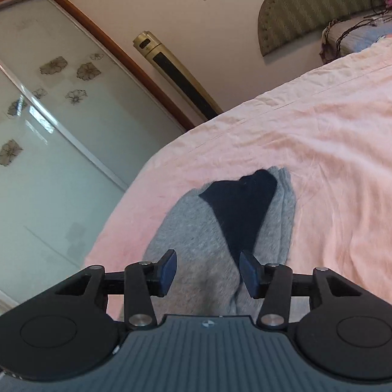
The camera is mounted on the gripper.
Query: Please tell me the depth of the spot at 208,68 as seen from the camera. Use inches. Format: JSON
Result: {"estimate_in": 48.7}
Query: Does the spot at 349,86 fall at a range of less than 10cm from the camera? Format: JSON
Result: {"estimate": false}
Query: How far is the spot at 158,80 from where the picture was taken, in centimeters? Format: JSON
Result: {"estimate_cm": 140.7}
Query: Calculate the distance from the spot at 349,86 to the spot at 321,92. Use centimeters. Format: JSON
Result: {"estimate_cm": 6.1}
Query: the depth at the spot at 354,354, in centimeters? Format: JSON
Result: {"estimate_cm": 3.5}
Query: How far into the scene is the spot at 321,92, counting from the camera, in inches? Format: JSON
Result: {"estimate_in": 13.7}
